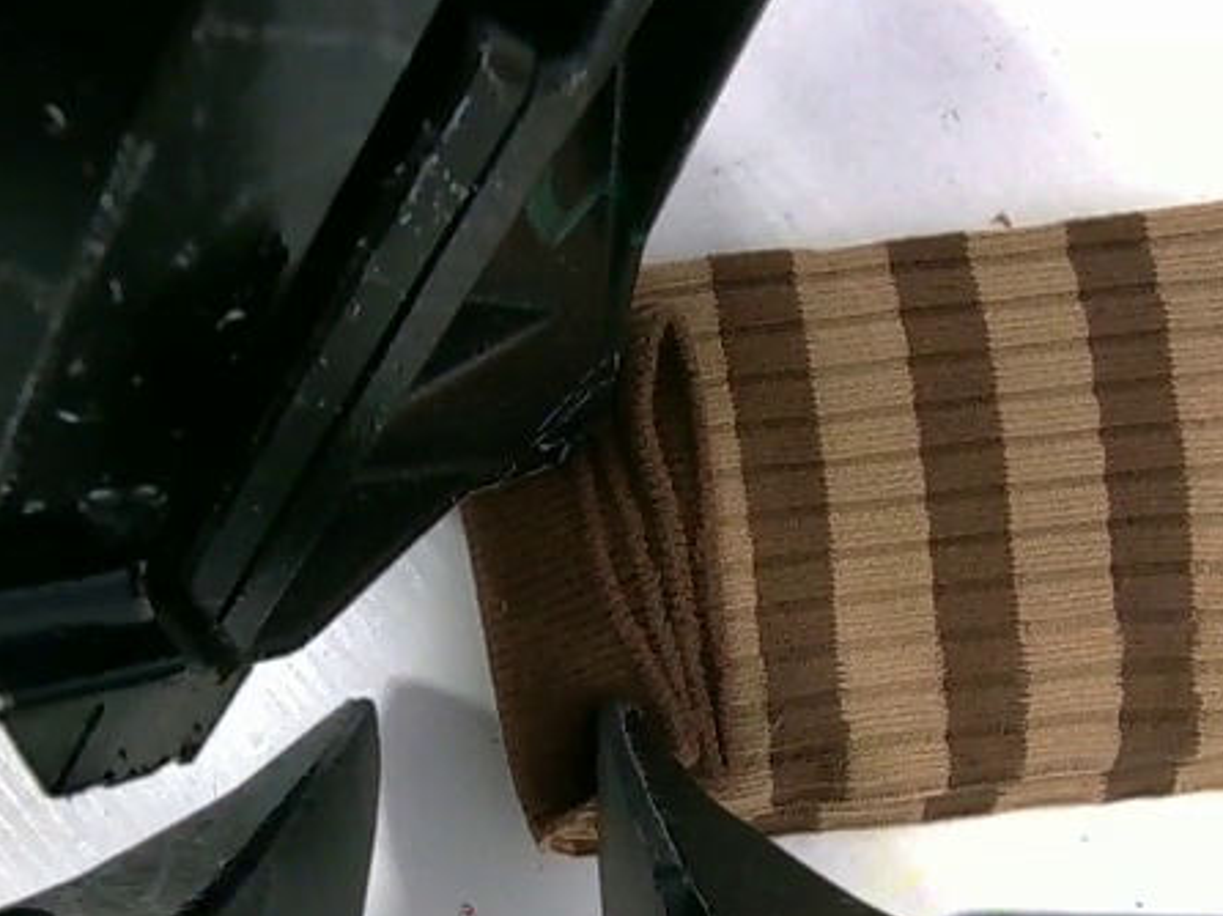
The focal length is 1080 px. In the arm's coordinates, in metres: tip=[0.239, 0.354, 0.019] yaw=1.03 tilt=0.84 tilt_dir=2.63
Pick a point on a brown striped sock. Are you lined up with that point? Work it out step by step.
Brown striped sock: pixel (952, 525)
Going straight down, the gripper lands at: (485, 723)
Offset right in the image ≈ 0.066 m
Offset up in the image ≈ 0.028 m
Image right, in the arm's axes = (cos(yaw), sin(yaw)) = (cos(1.03), sin(1.03)) = (0.515, 0.857)
Image up, in the arm's axes = (-sin(yaw), cos(yaw)) = (-0.857, 0.515)
Move = offset right * image right + offset up * image up = 0.066 * (0.515, 0.857) + 0.028 * (-0.857, 0.515) = (0.010, 0.071) m
New position = tip + move = (0.239, 0.354) + (0.010, 0.071) = (0.249, 0.425) m
Length of the move = sqrt(0.010^2 + 0.071^2) = 0.072 m
Lined up (within 0.02 m)? 0.072 >= 0.02, so no
